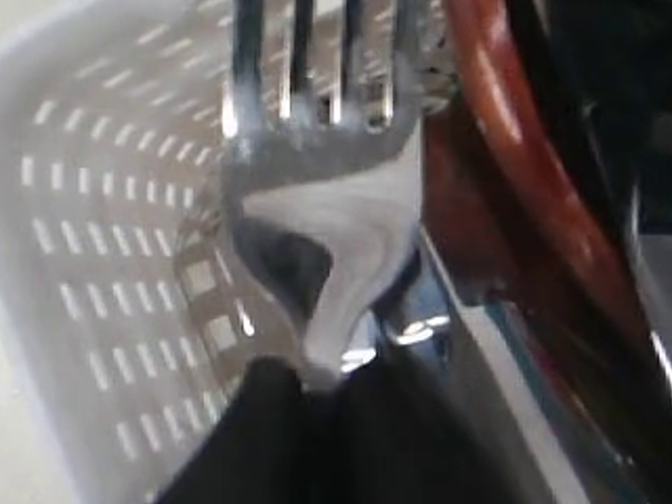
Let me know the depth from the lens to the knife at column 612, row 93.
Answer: In this image, the depth of the knife at column 612, row 93 is roughly 0.120 meters.
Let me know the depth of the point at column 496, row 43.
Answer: In this image, the depth of the point at column 496, row 43 is roughly 0.126 meters.
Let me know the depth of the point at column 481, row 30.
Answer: In this image, the depth of the point at column 481, row 30 is roughly 0.127 meters.
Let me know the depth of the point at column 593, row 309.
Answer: In this image, the depth of the point at column 593, row 309 is roughly 0.145 meters.
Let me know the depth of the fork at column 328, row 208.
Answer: In this image, the depth of the fork at column 328, row 208 is roughly 0.123 meters.
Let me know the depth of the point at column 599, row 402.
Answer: In this image, the depth of the point at column 599, row 402 is roughly 0.148 meters.
